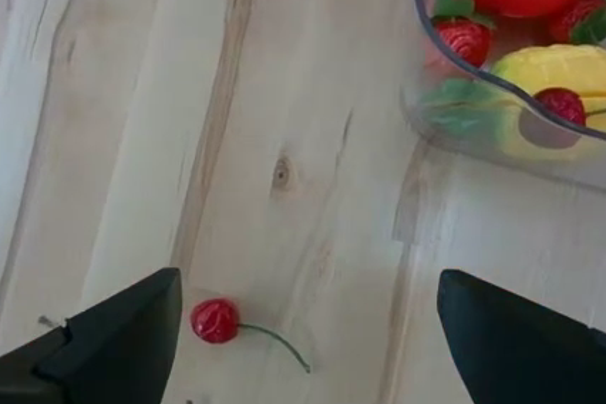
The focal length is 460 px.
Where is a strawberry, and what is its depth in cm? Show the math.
Position in the image: (463, 33)
Endpoints: (444, 17), (487, 53)
Size in pixels = √((487 - 444)² + (53 - 17)²) = 56 px
Physical size ≈ 2.5 cm
Depth = focal length × physical size / size in pixels = 460 × 2.5 / 56 = 20.5 cm
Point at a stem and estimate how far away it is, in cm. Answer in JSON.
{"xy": [248, 326], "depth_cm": 23.5}
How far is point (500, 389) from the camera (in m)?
0.083
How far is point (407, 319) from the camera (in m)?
0.225
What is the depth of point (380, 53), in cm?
24.1
